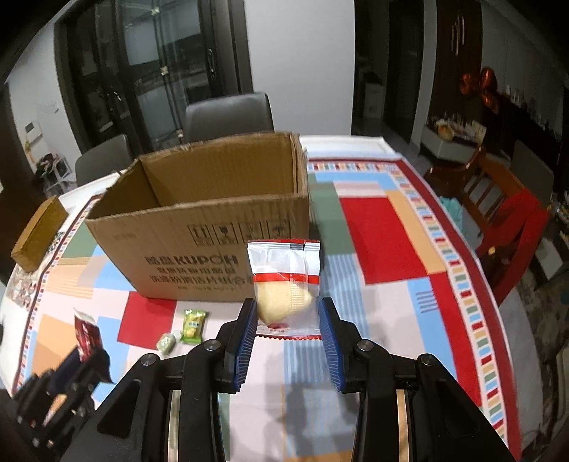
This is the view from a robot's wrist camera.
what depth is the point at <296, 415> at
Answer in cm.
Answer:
17.3cm
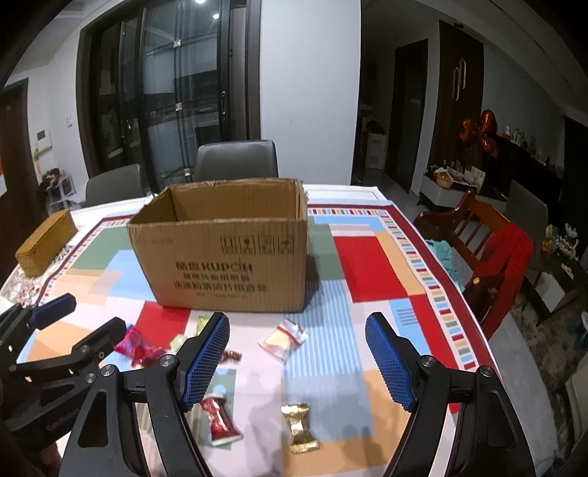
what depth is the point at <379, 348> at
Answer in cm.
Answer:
9.8cm
